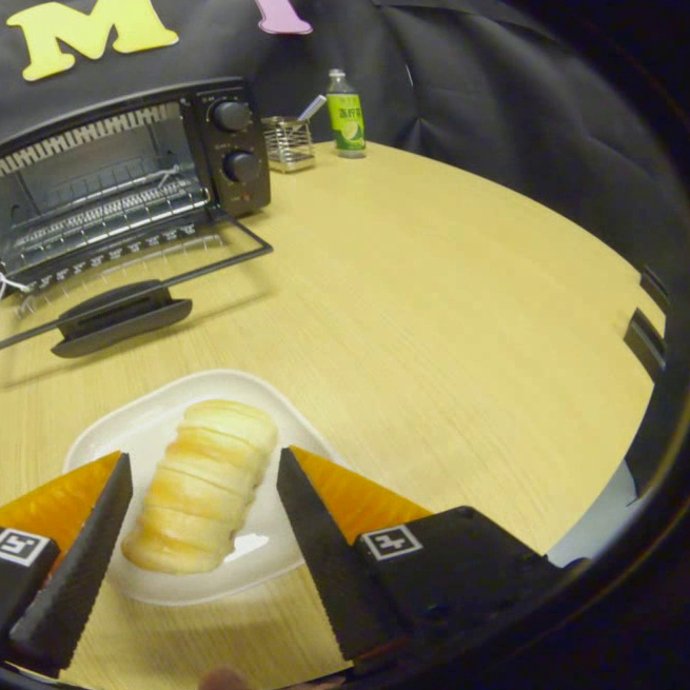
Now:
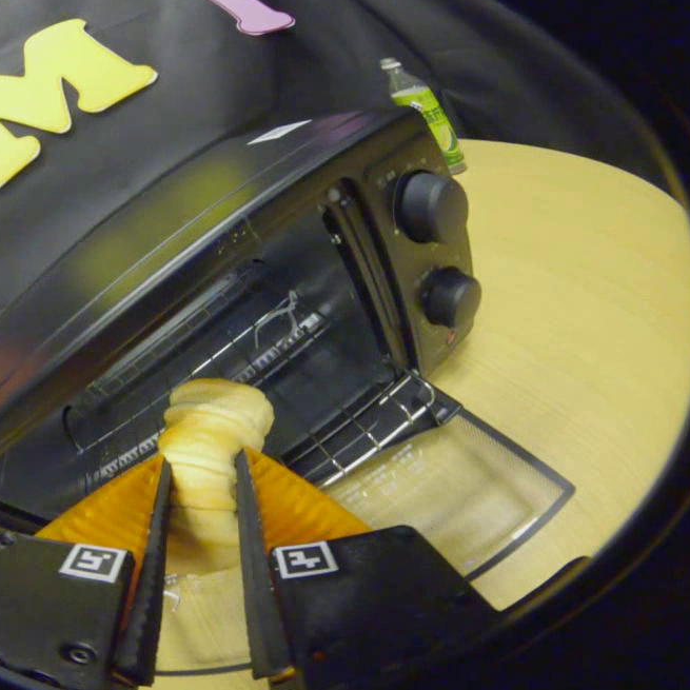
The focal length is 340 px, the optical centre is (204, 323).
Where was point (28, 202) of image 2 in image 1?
[46, 93]
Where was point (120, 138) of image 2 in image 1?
[128, 73]
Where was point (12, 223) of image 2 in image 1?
[27, 102]
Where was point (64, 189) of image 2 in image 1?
[74, 94]
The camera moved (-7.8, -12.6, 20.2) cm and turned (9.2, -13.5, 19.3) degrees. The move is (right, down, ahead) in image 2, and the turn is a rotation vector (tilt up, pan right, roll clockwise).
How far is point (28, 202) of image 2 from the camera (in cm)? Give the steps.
Same point in image 1: (46, 93)
Lens distortion: too large to triangulate
Depth ≈ 43.9 cm
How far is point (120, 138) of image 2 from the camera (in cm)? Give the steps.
Same point in image 1: (128, 73)
Lens distortion: too large to triangulate
Depth ≈ 44.8 cm
